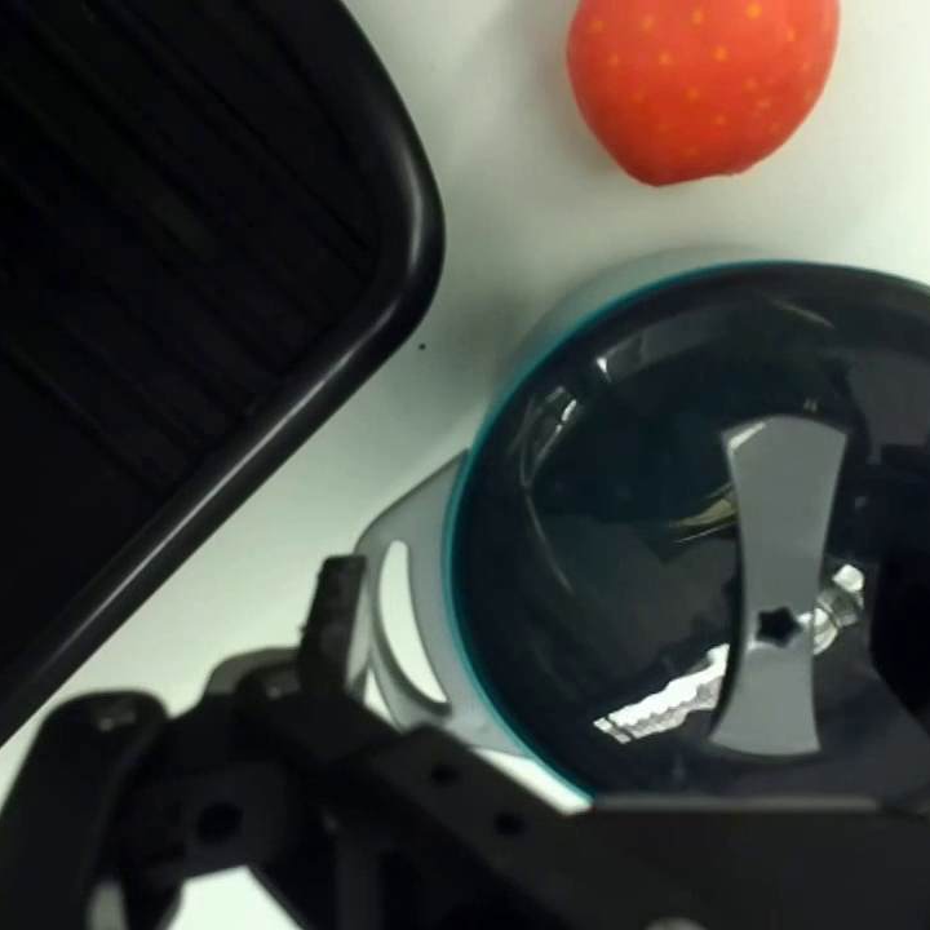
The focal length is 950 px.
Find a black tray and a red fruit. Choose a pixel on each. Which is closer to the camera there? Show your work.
Black tray: at (141, 159), depth ≈ 23.7 cm
Red fruit: at (698, 72), depth ≈ 17.7 cm
Depths: 17.7 < 23.7
Closer to the camera: red fruit
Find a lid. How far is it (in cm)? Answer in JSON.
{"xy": [789, 421], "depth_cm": 15.6}
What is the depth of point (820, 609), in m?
0.161
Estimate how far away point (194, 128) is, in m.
0.232
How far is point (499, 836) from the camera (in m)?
0.084
